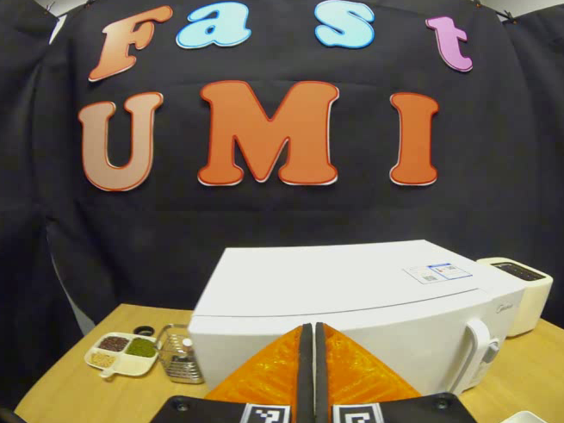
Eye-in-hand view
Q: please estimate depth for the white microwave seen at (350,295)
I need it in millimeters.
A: 281mm
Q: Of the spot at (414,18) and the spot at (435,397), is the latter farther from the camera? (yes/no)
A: no
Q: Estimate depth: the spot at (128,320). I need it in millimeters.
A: 593mm
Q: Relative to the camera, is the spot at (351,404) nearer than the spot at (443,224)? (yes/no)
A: yes
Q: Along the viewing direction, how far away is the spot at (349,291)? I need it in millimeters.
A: 290mm
